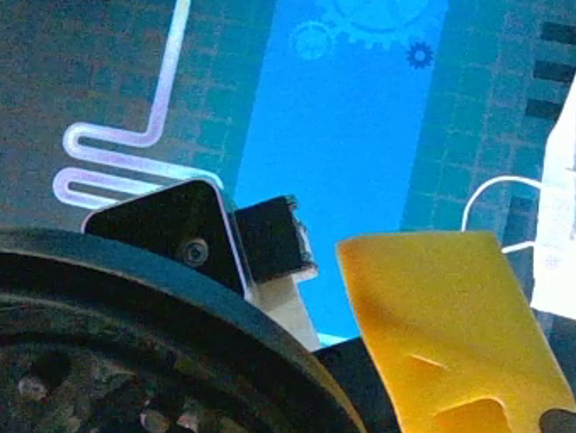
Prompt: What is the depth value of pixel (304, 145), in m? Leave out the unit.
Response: 0.753

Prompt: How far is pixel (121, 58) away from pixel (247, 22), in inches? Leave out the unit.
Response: 6.0

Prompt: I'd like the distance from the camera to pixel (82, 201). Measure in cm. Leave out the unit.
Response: 79.4

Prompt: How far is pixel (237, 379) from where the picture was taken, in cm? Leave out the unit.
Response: 7.2

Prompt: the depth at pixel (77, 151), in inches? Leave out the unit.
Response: 31.5

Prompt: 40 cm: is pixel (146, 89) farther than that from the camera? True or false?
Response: True

